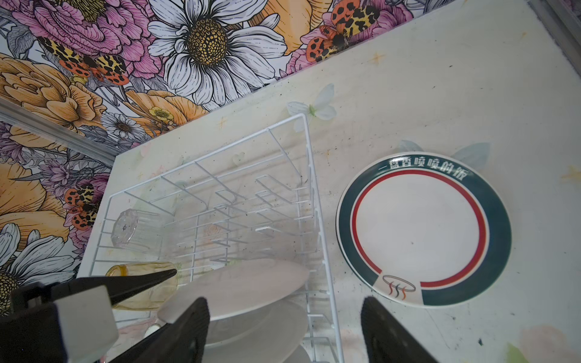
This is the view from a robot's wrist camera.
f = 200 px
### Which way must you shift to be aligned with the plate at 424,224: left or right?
right

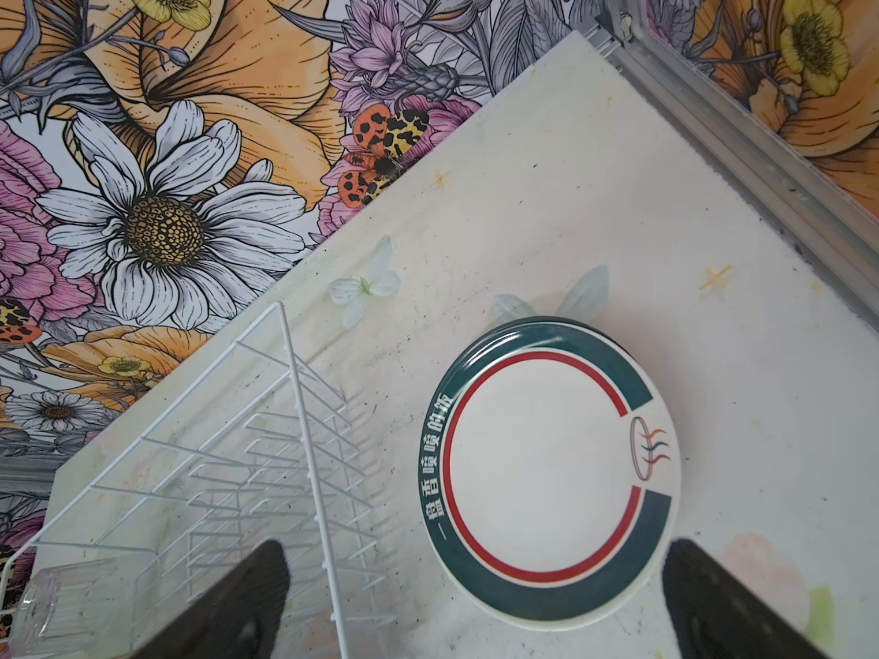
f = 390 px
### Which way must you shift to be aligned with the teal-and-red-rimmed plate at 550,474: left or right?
right

